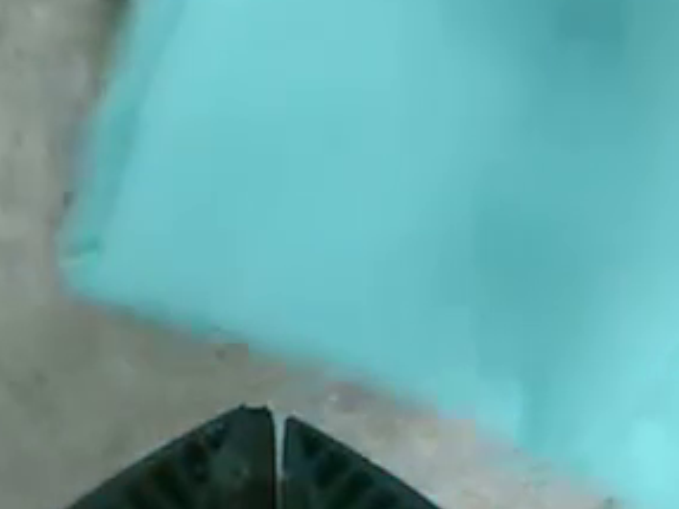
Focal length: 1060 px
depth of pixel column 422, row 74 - 20 cm
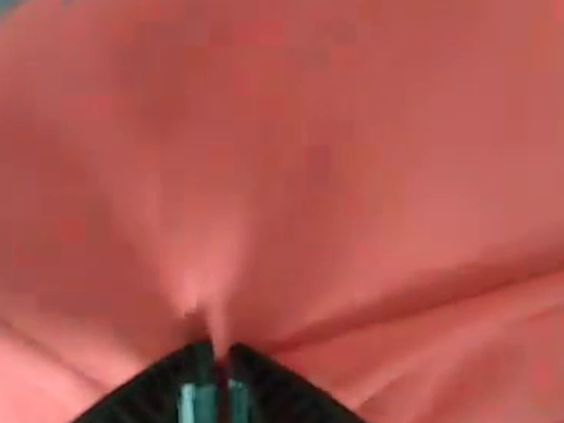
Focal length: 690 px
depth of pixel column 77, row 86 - 10 cm
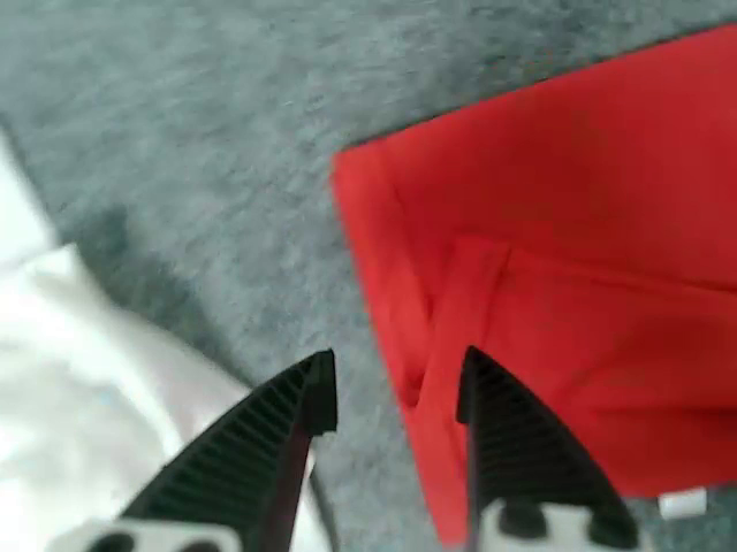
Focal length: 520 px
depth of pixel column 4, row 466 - 15 cm
